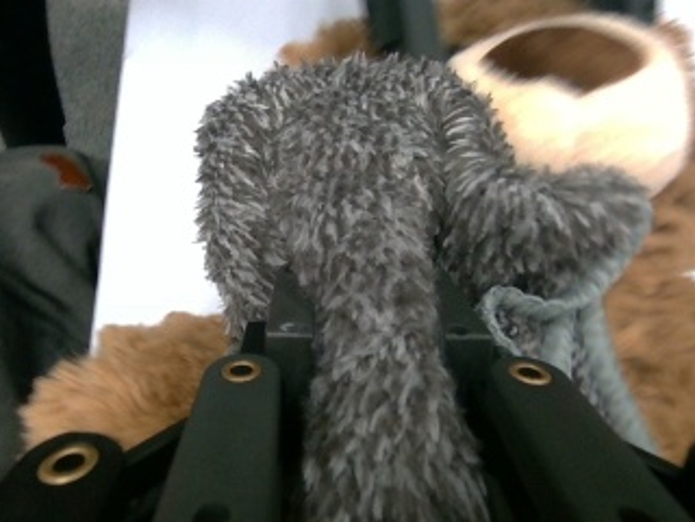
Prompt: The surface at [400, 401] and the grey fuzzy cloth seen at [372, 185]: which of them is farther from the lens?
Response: The grey fuzzy cloth seen at [372, 185] is deeper.

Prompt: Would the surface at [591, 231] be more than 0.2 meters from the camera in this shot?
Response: No

